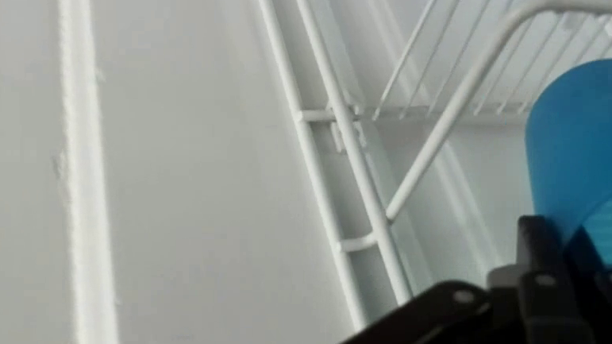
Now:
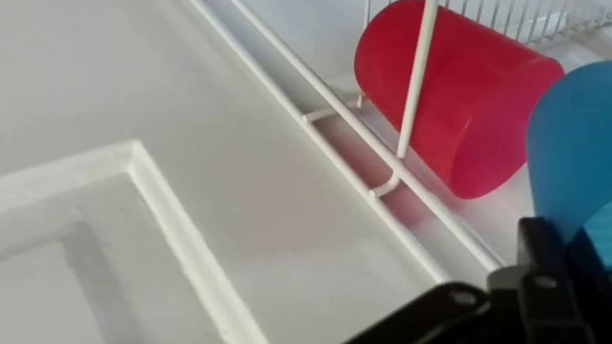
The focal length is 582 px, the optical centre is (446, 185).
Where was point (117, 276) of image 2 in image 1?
out of view
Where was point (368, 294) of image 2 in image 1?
out of view
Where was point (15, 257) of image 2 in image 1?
out of view
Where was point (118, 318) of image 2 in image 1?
out of view
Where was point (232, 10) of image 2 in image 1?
out of view
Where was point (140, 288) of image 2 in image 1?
out of view
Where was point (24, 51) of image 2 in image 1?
out of view
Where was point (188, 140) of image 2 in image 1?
out of view
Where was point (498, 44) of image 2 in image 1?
out of view
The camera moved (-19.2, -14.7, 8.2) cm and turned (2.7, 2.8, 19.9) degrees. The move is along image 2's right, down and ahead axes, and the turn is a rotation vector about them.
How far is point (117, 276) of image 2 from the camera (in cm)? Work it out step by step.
In image 1: out of view, so can't triangulate
Estimated depth ≈ 23.9 cm
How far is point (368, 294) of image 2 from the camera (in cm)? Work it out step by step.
In image 1: out of view, so can't triangulate
Estimated depth ≈ 24.6 cm
